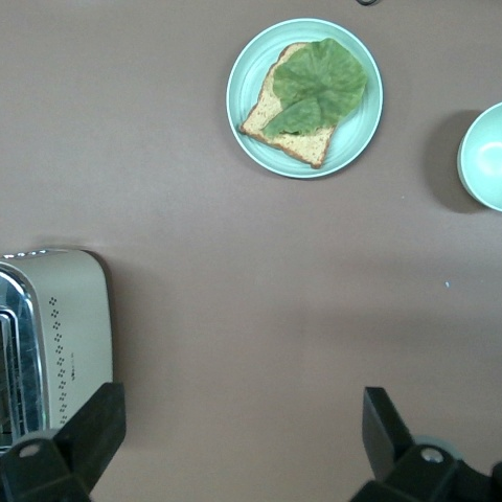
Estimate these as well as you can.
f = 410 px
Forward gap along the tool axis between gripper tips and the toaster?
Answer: 231 mm
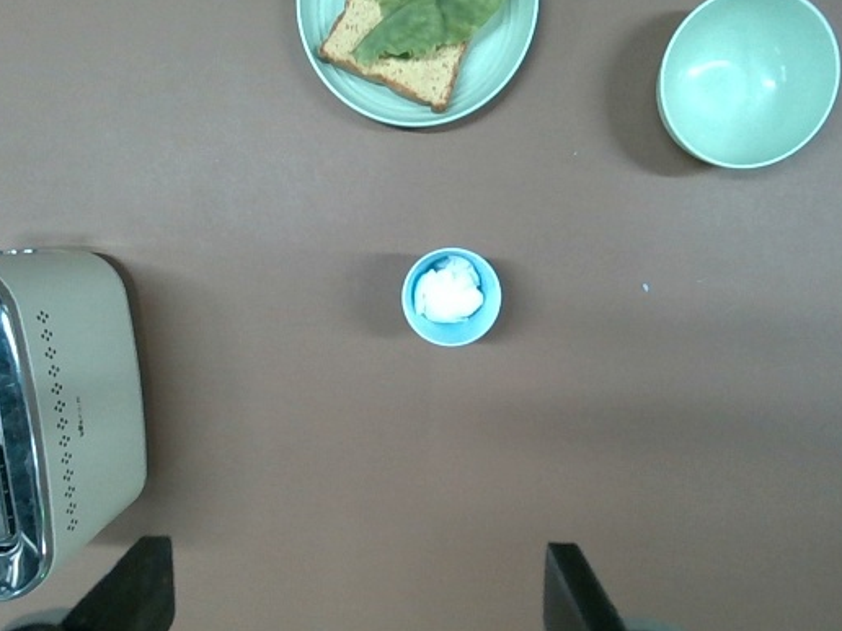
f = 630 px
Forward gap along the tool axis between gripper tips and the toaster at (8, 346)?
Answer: 259 mm
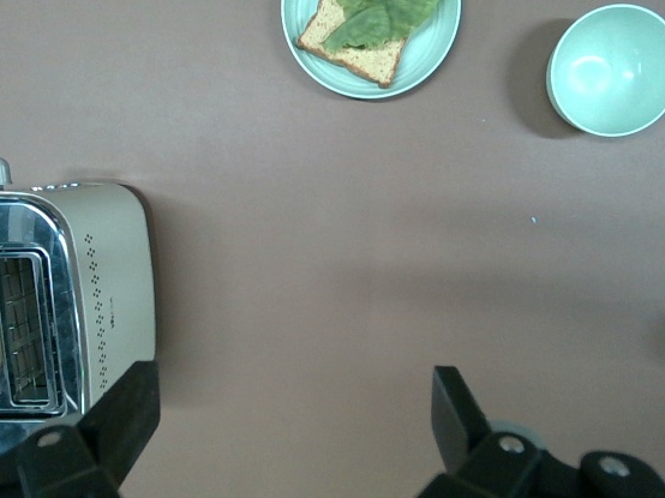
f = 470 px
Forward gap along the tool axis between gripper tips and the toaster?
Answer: 241 mm
